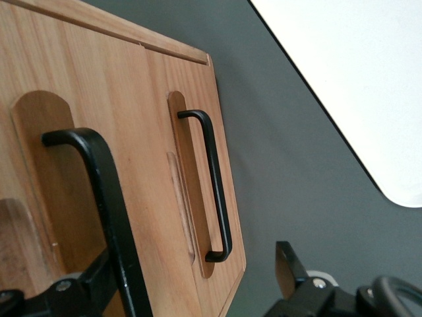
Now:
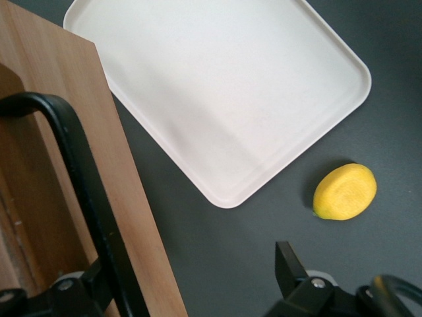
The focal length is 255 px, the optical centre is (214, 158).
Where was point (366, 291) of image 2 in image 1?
on the gripper
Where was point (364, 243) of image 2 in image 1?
out of view
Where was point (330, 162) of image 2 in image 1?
out of view
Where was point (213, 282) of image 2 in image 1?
[356, 283]
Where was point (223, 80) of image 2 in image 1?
out of view
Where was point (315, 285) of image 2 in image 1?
on the gripper
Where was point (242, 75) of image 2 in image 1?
out of view
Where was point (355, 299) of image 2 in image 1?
on the gripper
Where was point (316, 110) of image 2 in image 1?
out of view
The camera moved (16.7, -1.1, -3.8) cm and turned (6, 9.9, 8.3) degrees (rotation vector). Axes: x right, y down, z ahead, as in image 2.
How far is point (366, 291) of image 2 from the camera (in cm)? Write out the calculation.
Match in image 1: it moves with the camera, so can't triangulate
Depth ≈ 8.9 cm
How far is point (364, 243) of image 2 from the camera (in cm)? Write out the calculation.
Match in image 1: out of view, so can't triangulate
Depth ≈ 35.4 cm
